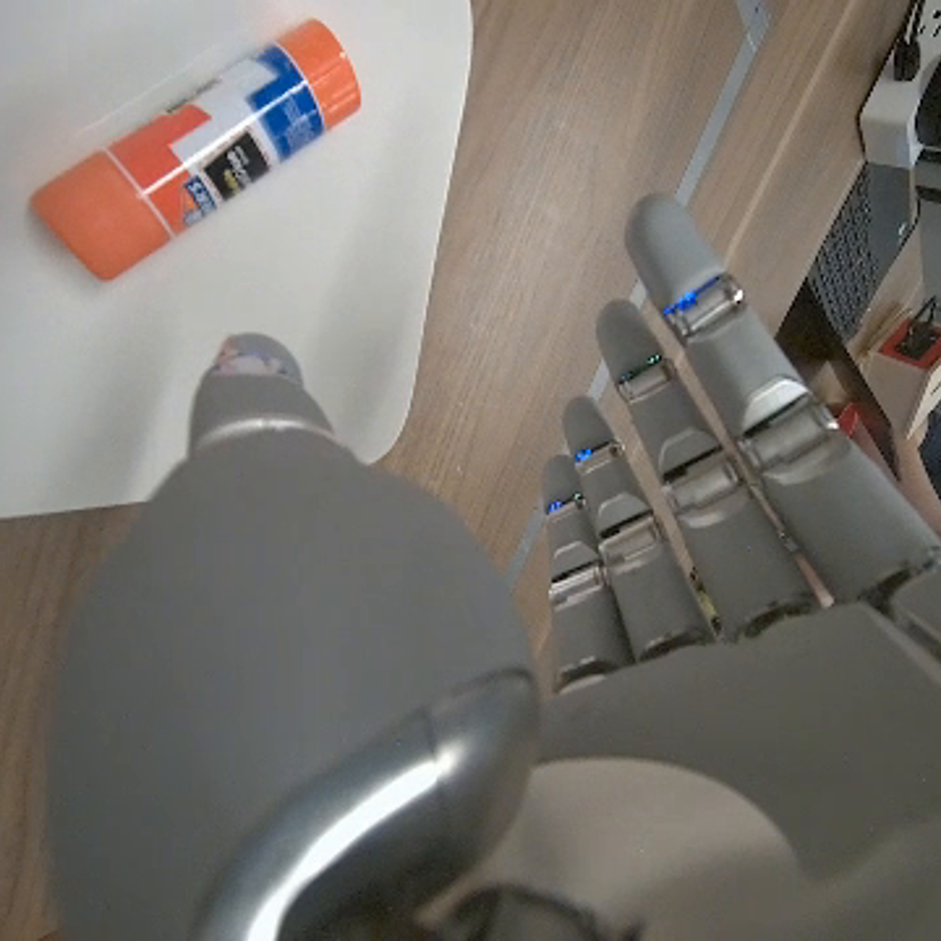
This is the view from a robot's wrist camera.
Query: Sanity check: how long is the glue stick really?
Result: 10.0 centimetres.
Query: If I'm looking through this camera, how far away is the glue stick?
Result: 17.0 centimetres.
